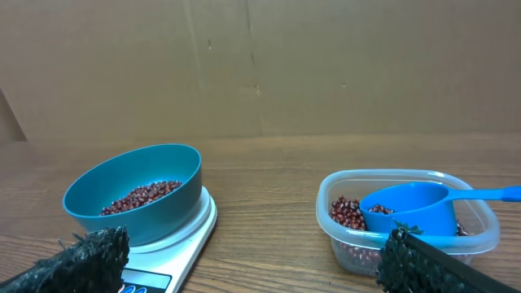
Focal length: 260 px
### If I wanted my jaws lined up with the small blue plastic scoop at (418, 200), how far would I slide sideways?
right: 18.2 centimetres

### how far in front of the tool tip is the scale at (161, 260), along the approach
15.2 centimetres

### For the next grasp on the scale at (161, 260), shift left or shift right?
left

### Where along the depth axis is the small blue plastic scoop at (418, 200), counting from the camera?
30.0 centimetres

### how far ahead of the gripper tips is the bowl at (151, 163) along its axis
29.2 centimetres

### What is the lateral distance, with direction, from the gripper tips to the bowl at (151, 163)?
left: 17.1 centimetres

